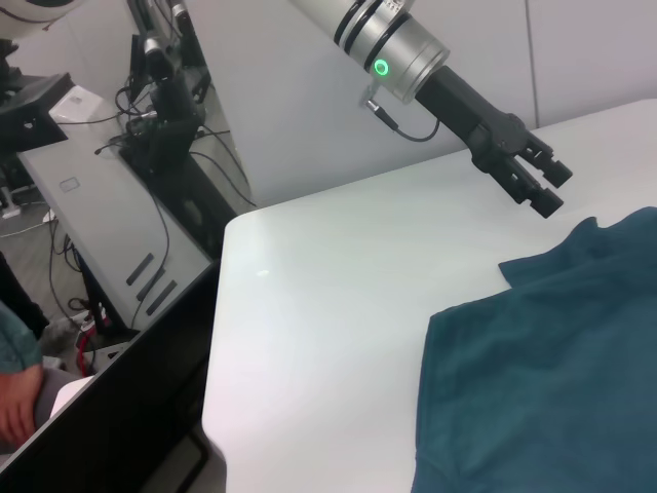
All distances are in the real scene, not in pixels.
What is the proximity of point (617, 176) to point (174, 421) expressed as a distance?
580 mm

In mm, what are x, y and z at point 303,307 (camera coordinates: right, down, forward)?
(-31, 58, 615)

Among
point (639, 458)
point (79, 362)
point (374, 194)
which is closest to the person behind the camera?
point (639, 458)

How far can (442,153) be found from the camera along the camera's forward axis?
2.773 ft

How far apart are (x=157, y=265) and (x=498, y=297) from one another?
1488 mm

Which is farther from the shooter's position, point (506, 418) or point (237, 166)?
point (237, 166)

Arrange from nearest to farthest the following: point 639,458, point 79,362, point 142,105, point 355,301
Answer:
point 639,458, point 355,301, point 142,105, point 79,362

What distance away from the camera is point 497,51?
775 mm

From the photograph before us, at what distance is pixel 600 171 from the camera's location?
0.69 meters

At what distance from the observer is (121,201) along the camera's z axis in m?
1.79

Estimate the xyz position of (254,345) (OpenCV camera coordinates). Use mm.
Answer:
(-75, 90, 582)

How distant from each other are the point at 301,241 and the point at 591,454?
41.7 cm

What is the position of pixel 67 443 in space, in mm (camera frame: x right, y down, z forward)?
(-252, 184, 593)

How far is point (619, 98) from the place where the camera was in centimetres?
82.3

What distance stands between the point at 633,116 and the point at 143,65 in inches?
48.65

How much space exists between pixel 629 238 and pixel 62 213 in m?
1.60

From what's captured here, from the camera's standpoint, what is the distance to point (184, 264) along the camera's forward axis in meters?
1.89

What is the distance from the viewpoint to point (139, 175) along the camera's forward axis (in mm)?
1790

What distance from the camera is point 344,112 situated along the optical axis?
80.9 centimetres

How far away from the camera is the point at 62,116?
170.8 cm

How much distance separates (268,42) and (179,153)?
40.95 inches

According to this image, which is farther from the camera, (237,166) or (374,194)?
(237,166)

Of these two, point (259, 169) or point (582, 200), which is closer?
point (582, 200)
